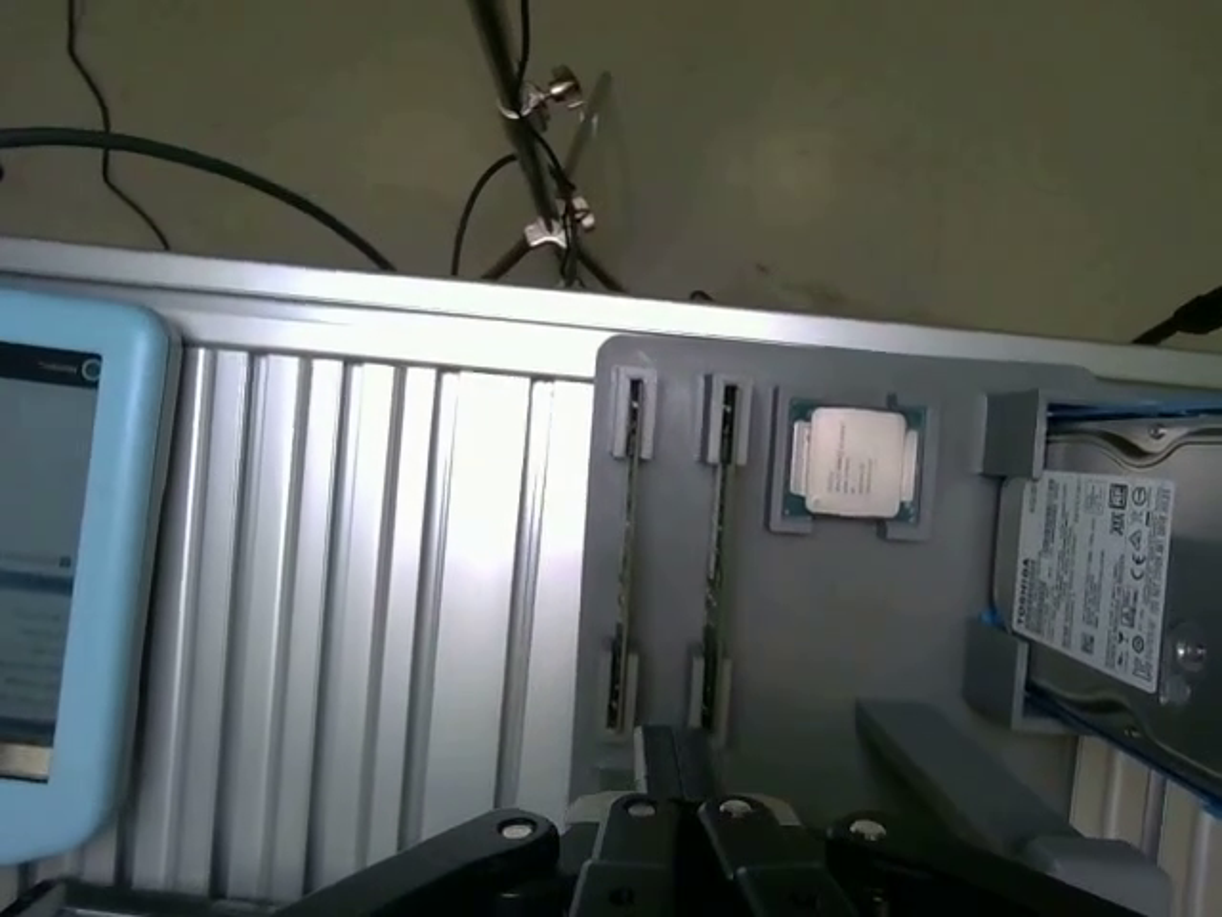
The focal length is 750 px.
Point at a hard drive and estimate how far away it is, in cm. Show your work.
Location: (1114, 539)
Opposite edges: (1107, 419), (1107, 738)
Span in the image = 738 - 419 = 319 px
Actual span: about 10.3 cm
Depth = focal length * actual span / span in the image = 750 * 10.3 / 319 = 24.2 cm
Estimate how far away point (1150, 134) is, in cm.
117.9
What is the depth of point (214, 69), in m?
1.166
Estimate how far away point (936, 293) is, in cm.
117.4
